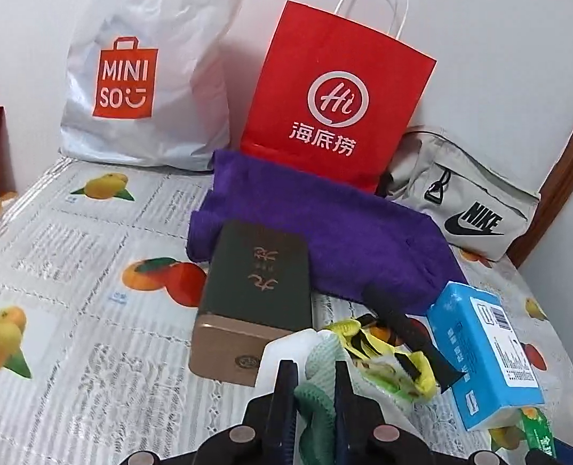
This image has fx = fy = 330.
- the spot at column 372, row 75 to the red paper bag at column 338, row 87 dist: 51 mm
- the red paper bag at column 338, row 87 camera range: 424 mm
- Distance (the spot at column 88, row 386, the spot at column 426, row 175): 544 mm
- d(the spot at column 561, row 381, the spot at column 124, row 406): 570 mm
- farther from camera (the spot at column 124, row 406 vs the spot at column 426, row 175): The spot at column 426, row 175
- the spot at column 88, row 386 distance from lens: 179 mm
